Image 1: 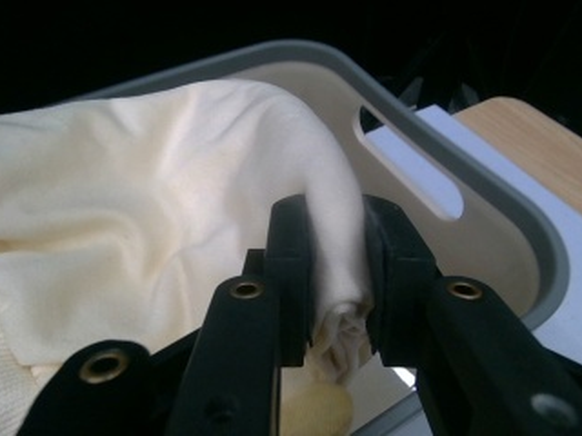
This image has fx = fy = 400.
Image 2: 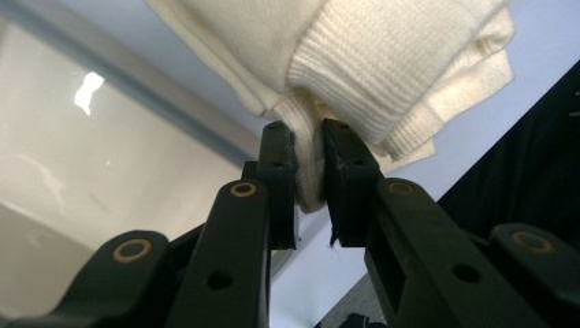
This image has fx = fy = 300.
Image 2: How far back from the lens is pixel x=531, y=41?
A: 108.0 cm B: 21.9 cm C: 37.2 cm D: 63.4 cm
B
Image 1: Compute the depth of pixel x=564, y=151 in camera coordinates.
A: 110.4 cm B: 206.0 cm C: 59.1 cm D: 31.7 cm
D
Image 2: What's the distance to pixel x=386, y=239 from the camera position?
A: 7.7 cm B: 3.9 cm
A
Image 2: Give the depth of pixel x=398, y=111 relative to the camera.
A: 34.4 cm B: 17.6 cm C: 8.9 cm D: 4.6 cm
C
